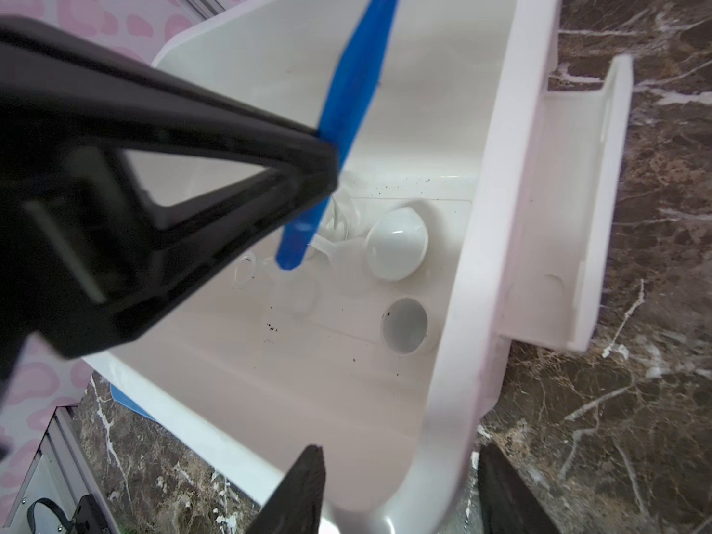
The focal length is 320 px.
The small white bowl at pixel (398, 237) is roughly 7cm across.
The small white bowl at pixel (398, 237) sits 32cm from the camera.
